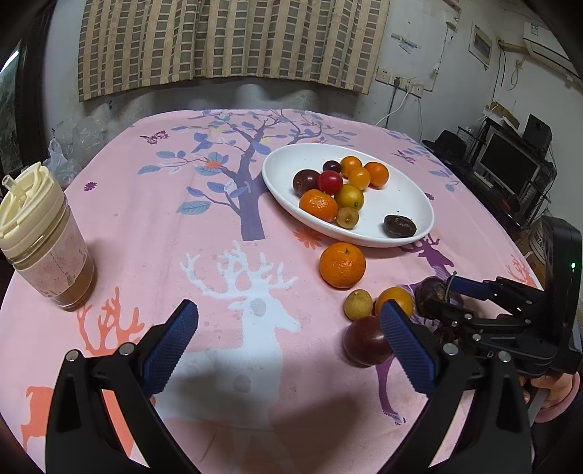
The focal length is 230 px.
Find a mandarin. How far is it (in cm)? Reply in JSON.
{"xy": [343, 264], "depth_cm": 19.2}
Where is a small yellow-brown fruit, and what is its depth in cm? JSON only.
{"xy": [359, 305], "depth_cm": 17.4}
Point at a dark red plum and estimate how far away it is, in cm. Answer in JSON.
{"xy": [364, 341], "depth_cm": 14.0}
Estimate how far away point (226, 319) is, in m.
0.169
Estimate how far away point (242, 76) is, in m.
0.729
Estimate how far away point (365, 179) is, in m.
0.317
